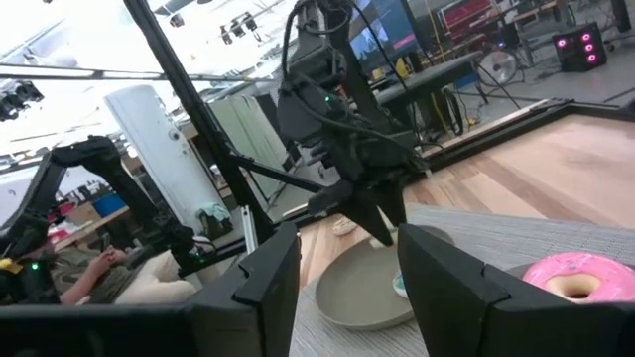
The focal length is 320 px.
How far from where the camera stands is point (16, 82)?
355.0 centimetres

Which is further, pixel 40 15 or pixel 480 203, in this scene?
pixel 40 15

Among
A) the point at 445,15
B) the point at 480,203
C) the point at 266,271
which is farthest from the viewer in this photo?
the point at 445,15

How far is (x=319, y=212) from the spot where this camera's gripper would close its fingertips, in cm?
27.7

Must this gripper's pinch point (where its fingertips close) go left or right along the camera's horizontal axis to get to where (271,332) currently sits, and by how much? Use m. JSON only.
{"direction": "left", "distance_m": 0.020}

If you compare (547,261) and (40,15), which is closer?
(547,261)

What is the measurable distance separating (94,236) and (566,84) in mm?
4950

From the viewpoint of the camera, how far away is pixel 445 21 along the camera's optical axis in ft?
13.52

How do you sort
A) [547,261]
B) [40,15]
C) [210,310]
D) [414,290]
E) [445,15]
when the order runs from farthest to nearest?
[445,15] → [40,15] → [547,261] → [414,290] → [210,310]

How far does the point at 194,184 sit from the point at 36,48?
221.6cm

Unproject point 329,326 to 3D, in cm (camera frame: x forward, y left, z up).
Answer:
(40.2, -1.4, -18.4)

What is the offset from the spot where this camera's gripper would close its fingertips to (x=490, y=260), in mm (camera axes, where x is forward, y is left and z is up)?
(272, -194, -77)

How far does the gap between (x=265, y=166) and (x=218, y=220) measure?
3059mm

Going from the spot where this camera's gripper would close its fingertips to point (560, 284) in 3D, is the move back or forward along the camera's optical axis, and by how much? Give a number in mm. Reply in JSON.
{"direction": "forward", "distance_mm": 158}

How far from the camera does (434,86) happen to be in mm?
1269

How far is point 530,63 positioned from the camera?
4.01 m

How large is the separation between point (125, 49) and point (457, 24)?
160.99 inches

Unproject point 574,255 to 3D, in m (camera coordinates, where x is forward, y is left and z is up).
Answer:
(0.284, -0.228, -0.067)

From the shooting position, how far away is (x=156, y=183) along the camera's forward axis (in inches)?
137.32

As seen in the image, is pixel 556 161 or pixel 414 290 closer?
pixel 414 290

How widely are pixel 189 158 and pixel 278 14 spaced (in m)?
2.49

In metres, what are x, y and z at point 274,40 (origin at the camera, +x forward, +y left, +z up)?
(4.663, 0.639, 2.023)

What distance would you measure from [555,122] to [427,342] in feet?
2.48

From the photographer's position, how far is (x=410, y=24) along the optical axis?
3.545ft

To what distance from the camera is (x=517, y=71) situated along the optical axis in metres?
4.07

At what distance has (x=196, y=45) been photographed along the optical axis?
14.433ft

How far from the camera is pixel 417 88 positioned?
50.36 inches
